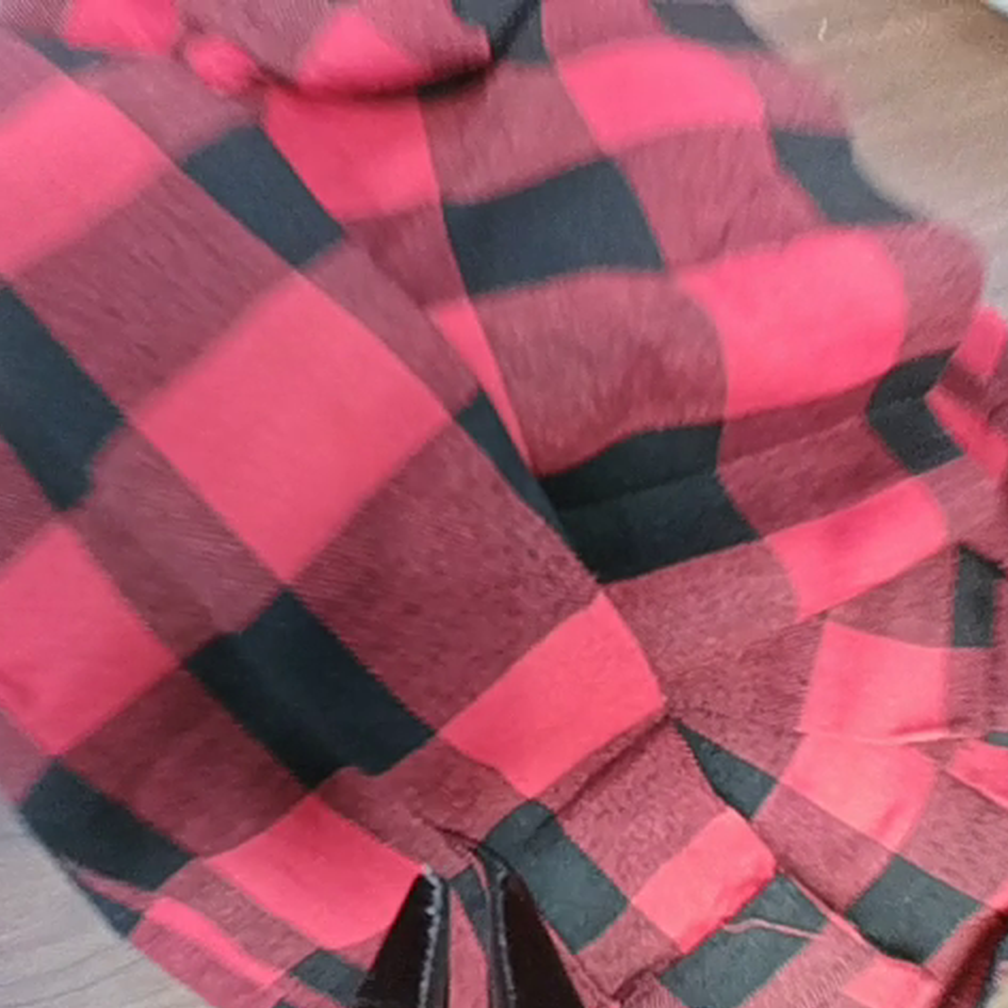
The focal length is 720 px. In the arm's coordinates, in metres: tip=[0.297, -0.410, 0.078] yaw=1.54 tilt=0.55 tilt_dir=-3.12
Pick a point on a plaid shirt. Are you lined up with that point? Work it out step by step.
Plaid shirt: at (412, 435)
Going straight down, the gripper lands at: (475, 819)
Gap right in the picture ≈ -0.010 m
Gap up in the picture ≈ 0.070 m
Picture right, in the arm's axes = (cos(yaw), sin(yaw)) = (cos(1.54), sin(1.54)) = (0.031, 1.000)
Picture up, in the arm's axes = (-sin(yaw), cos(yaw)) = (-1.000, 0.031)
Move = gap right × picture right + gap up × picture up = -0.010 × (0.031, 1.000) + 0.070 × (-1.000, 0.031) = (-0.070, -0.008) m
Goal = tip + move = (0.297, -0.410) + (-0.070, -0.008) = (0.227, -0.418) m
Distance to move = √((-0.070)² + (-0.008)²) = 0.070 m
Lined up (within 0.02 m)? 0.070 ≥ 0.02, so no
